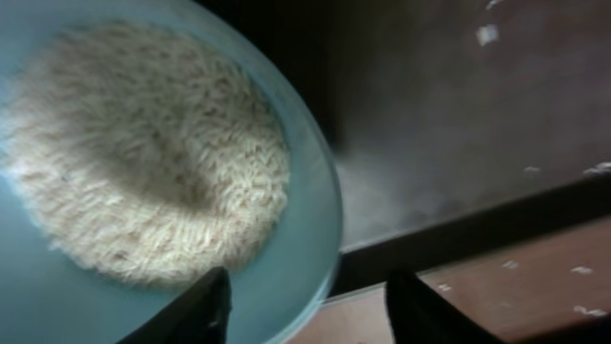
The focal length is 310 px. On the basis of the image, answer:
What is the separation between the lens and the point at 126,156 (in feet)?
0.363

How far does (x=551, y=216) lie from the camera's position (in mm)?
135

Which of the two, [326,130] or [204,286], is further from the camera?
[326,130]

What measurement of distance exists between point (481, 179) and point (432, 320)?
90mm

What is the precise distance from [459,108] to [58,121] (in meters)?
0.143

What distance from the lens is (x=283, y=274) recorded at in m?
0.104

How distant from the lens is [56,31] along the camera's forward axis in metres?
0.090

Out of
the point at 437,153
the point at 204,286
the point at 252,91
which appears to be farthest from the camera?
the point at 437,153

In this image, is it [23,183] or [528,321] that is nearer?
[23,183]

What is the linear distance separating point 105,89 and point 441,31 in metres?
0.112

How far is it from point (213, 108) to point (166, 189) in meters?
0.035

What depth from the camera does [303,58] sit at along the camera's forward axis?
10.4cm

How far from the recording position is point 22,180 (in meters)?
0.114

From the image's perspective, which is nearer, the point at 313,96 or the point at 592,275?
the point at 313,96

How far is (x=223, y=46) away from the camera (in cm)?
9.6

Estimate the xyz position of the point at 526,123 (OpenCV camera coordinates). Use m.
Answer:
(0.088, -0.019, 0.122)

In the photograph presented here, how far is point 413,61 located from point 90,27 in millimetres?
103

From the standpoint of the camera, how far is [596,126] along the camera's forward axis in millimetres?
125

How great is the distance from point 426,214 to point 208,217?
0.093m

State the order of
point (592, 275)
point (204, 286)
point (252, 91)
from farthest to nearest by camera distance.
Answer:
point (592, 275) > point (252, 91) > point (204, 286)

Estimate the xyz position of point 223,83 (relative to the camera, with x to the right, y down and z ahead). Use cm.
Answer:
(-2.7, -2.9, 10.3)

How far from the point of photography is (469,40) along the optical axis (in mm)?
106

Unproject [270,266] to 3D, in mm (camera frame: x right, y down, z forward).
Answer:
(-12, 34, 111)
